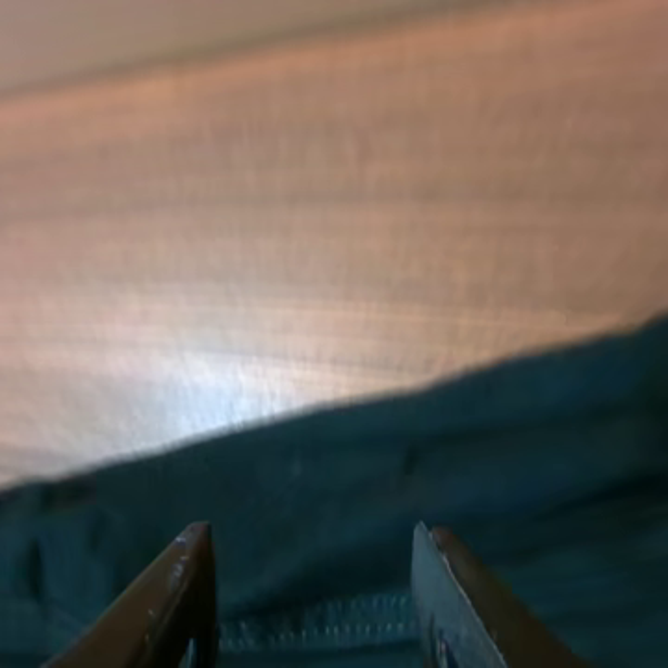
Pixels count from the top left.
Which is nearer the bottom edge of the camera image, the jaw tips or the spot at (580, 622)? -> The spot at (580, 622) is closer to the bottom edge than the jaw tips.
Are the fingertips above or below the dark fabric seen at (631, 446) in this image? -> In the image, the fingertips are below the dark fabric seen at (631, 446).
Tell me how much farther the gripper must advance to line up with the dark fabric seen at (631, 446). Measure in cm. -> Looks like 7.7 centimeters.
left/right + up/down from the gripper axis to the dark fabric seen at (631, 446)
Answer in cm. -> Move 9.0 centimeters right and 3.4 centimeters down.
